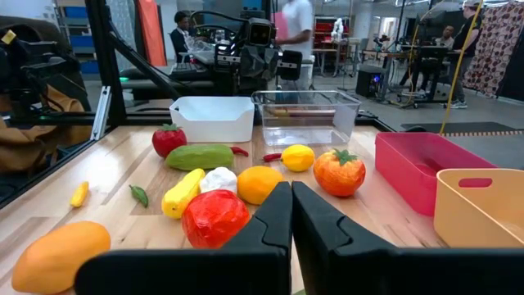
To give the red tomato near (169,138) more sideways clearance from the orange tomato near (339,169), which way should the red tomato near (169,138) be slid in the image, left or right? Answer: Left.
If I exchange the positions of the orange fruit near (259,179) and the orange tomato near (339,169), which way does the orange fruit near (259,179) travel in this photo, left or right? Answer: Right.
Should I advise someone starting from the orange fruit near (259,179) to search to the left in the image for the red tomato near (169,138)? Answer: Yes.
